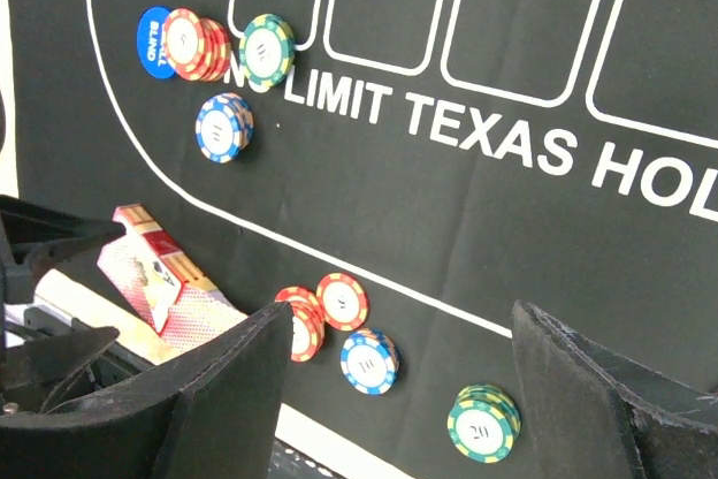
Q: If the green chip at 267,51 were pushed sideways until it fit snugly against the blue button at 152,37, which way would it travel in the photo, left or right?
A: left
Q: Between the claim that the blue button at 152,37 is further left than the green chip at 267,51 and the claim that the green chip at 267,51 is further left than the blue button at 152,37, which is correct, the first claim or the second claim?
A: the first claim
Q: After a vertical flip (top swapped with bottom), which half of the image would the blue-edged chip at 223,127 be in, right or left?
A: left
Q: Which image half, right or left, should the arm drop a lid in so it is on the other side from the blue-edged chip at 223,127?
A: right
